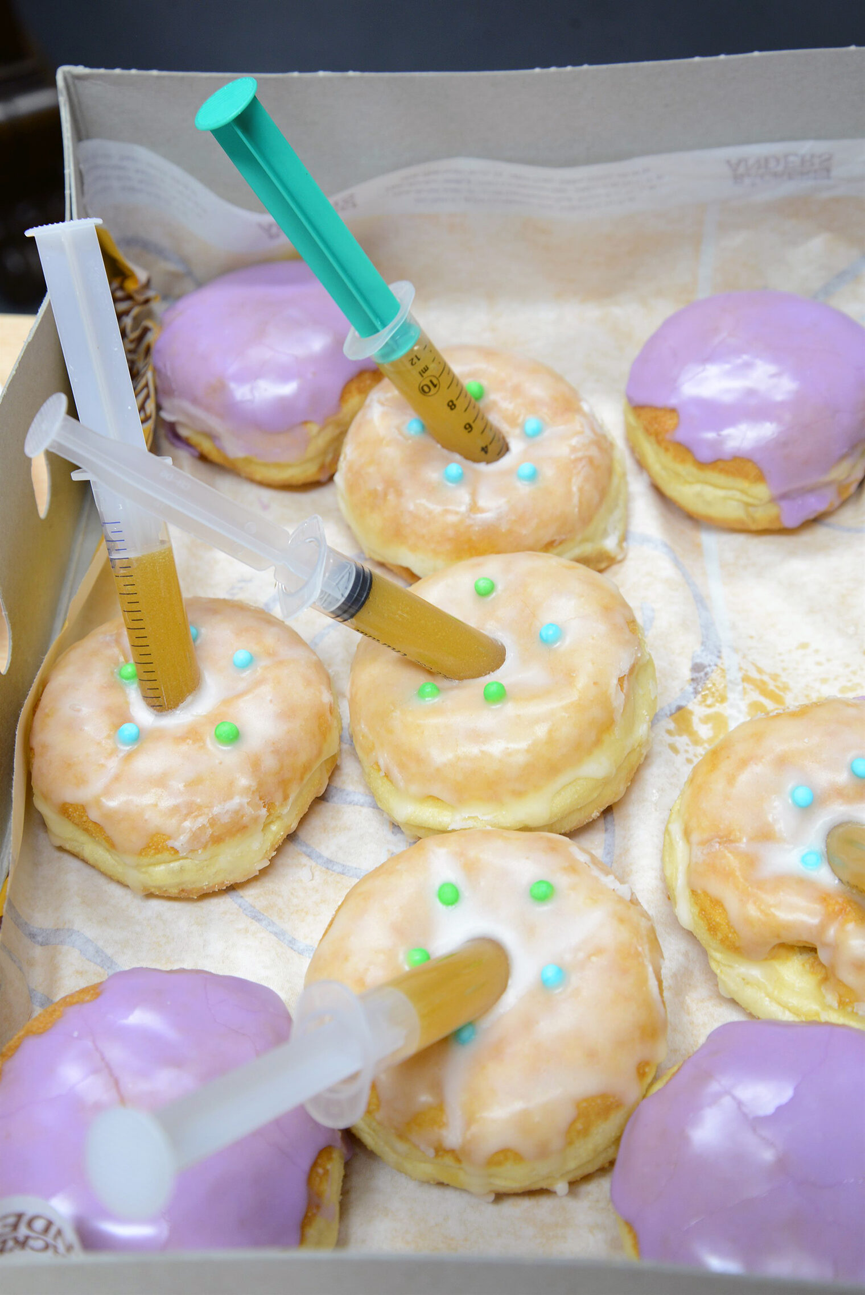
Operator: need width of the glazed donut at pixel <535, 1031>
Answer in centimetres. Leave out the unit.
Robot: 8.7
Operator: need width of the purple glazed donut at pixel <262, 375>
Answer in centimetres. Leave out the unit.
Robot: 7.1
Operator: need width of the syringe barrel at pixel <429, 384>
Answer in centimetres. Leave out the unit.
Robot: 1.6
Operator: Report the depth value at the glazed donut at pixel <535, 1031>. Answer in centimetres. Leave out the unit.
Robot: 41.1
Operator: In this picture, how far from the camera is the syringe barrel at pixel <429, 384>, in centimetres? Leave out the unit.
Robot: 50.2
Operator: Could you work out the distance between the syringe barrel at pixel <429, 384> and the glazed donut at pixel <535, 1031>, in centimetres? Leave out the unit.
Robot: 19.3
